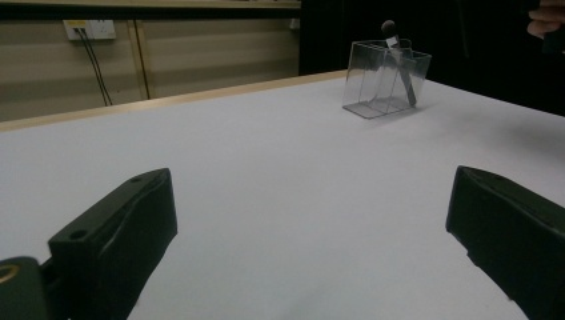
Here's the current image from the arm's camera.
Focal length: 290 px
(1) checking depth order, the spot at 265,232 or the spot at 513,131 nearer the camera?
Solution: It's the spot at 265,232.
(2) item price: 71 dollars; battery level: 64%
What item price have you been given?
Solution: The item price is 71 dollars.
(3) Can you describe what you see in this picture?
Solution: A clear plastic holder with a dark, brush-like item in it stands near the far edge of a white table, with two dark gripper fingers in the foreground.
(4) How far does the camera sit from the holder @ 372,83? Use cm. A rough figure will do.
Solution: It's about 41 cm away.
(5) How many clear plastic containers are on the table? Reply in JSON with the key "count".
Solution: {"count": 1}
